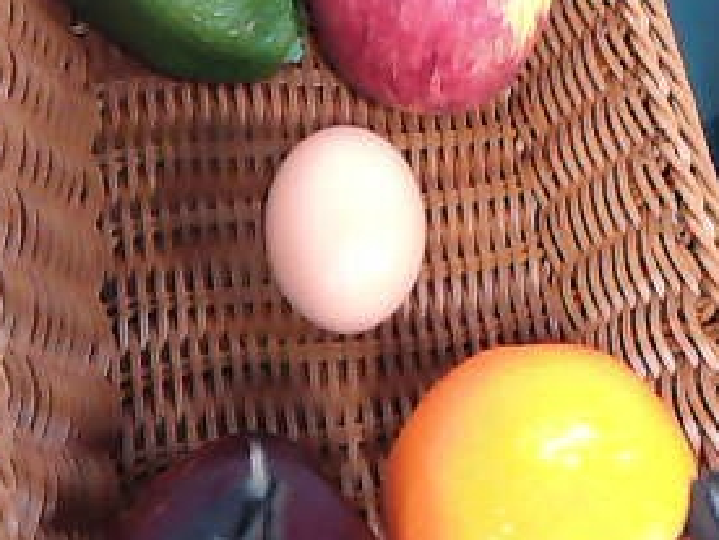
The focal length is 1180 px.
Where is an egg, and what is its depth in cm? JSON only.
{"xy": [345, 202], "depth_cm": 31.1}
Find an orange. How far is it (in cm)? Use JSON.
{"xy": [543, 470], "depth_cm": 27.2}
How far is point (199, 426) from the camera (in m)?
0.320
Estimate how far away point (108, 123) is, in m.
0.346
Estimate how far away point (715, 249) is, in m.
0.318
